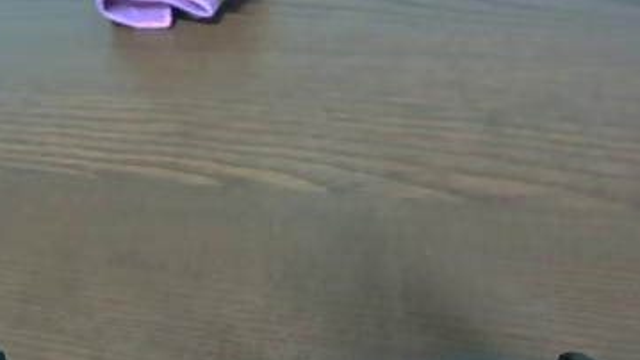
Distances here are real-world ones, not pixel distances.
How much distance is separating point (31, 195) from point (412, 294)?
22.4cm

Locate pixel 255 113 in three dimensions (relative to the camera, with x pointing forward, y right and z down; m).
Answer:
(0.382, -0.043, -0.044)

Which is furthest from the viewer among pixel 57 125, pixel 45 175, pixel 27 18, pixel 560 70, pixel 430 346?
pixel 27 18

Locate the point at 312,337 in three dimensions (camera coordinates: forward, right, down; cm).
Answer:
(26.0, -0.4, 7.1)

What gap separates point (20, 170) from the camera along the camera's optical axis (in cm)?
34.4

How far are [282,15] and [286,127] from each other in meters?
0.148

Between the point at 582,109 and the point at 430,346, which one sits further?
the point at 582,109

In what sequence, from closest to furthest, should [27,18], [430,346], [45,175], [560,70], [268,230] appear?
[430,346] → [268,230] → [45,175] → [560,70] → [27,18]

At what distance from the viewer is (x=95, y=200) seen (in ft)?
1.067

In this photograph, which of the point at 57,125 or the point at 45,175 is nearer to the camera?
the point at 45,175

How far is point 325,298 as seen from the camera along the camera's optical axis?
27.5 centimetres

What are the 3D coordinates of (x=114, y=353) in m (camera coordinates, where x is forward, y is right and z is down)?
(0.254, -0.093, 0.078)

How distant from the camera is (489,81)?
0.402 m

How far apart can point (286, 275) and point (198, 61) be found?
21.2 centimetres

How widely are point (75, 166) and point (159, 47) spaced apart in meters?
0.141

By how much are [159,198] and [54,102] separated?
0.447 feet

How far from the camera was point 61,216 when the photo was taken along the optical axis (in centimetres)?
31.6

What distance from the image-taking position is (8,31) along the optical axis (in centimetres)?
47.4

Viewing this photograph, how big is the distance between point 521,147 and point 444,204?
6.9cm

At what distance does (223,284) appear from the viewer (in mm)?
282

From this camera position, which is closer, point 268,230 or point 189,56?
point 268,230

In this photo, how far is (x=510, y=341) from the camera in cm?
25.9

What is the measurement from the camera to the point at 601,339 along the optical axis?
0.851ft
